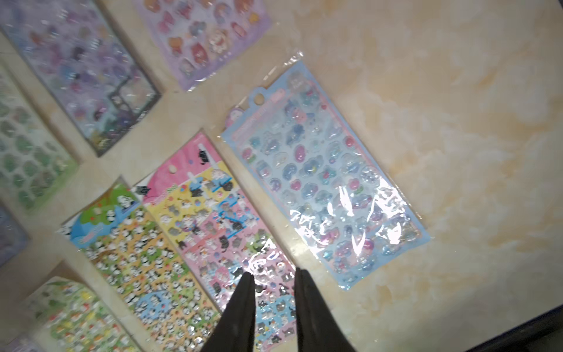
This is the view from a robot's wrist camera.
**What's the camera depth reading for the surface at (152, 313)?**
229 mm

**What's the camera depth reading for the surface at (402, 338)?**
206 mm

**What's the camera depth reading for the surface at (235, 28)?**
170 mm

